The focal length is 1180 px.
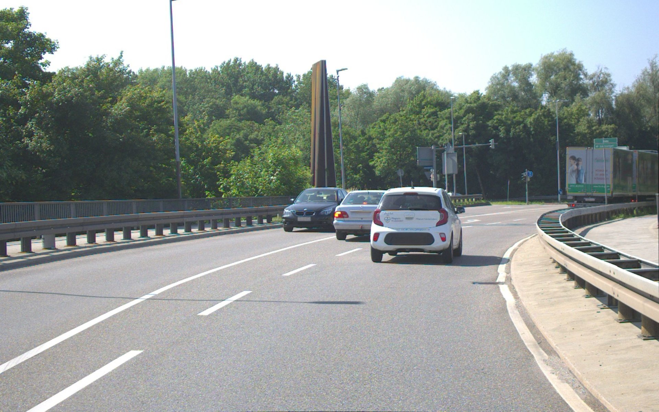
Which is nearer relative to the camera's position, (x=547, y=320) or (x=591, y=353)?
(x=591, y=353)

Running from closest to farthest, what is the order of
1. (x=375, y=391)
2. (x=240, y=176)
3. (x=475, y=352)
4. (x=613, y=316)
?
(x=375, y=391)
(x=475, y=352)
(x=613, y=316)
(x=240, y=176)

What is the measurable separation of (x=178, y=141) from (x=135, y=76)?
12.9ft

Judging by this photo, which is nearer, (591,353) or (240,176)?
(591,353)

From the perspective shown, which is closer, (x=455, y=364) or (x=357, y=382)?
(x=357, y=382)

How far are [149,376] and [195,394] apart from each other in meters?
1.01

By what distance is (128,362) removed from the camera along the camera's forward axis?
34.1 feet

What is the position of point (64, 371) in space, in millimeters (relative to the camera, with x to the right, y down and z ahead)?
(-2205, 1414, 9879)

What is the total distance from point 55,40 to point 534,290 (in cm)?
3415

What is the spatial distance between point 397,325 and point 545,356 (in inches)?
102

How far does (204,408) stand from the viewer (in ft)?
27.1

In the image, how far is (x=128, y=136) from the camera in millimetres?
43133

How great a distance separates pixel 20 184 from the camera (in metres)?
40.4

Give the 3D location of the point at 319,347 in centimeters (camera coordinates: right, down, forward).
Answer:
(-8, 140, 1136)

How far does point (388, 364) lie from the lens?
1022 centimetres

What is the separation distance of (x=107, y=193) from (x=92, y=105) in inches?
128

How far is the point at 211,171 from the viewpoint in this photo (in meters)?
57.3

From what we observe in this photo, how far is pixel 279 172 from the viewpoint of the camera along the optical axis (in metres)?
56.2

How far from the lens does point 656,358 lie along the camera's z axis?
9.62 m

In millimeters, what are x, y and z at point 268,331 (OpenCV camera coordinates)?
(-628, 1369, 12501)

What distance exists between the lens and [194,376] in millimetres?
9583

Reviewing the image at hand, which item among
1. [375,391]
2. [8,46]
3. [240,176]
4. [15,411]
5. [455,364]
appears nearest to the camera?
[15,411]

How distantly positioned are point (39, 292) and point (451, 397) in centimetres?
968
